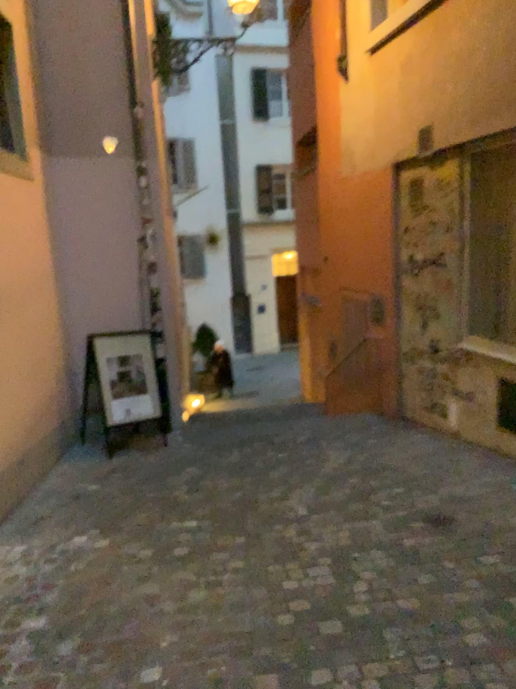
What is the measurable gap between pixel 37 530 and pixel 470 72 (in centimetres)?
433

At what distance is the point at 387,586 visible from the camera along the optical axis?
8.55 ft

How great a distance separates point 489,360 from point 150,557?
292 cm

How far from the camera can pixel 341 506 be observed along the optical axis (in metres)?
3.65

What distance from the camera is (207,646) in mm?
2289

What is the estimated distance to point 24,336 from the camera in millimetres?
4516

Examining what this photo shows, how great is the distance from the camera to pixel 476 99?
420 centimetres

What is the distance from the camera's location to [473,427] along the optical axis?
4.62 m

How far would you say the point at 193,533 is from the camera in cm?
338

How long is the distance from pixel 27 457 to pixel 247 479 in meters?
1.70

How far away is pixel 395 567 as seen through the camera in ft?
9.09

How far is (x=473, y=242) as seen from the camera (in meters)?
4.82

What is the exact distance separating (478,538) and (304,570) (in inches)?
37.3

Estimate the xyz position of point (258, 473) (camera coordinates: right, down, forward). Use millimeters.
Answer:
(9, 1064, 4465)

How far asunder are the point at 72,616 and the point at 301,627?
3.33ft

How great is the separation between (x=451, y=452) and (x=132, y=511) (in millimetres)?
2480

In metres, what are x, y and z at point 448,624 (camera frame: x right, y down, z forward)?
(0.76, 1.14, 2.27)

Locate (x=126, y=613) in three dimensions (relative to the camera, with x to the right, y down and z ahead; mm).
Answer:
(-578, 1223, 2537)
